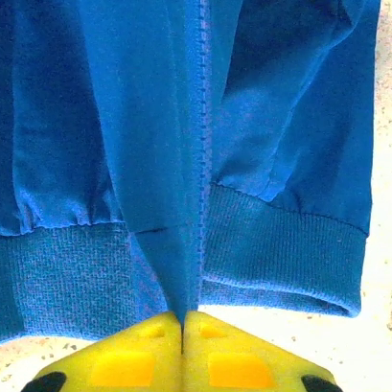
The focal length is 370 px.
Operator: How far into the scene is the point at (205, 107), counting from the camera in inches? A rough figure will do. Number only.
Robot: 5
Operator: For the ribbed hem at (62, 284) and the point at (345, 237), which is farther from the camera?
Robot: point at (345, 237)
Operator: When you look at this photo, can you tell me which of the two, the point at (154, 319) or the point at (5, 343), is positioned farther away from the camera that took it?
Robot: point at (5, 343)
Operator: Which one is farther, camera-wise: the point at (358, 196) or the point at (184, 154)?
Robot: point at (358, 196)
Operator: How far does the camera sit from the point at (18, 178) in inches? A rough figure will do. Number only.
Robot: 5
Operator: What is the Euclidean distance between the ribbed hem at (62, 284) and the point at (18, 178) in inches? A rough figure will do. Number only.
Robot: 2
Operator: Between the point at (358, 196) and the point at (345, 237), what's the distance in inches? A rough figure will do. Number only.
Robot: 1
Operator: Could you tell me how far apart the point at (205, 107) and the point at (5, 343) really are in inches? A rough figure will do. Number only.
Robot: 5
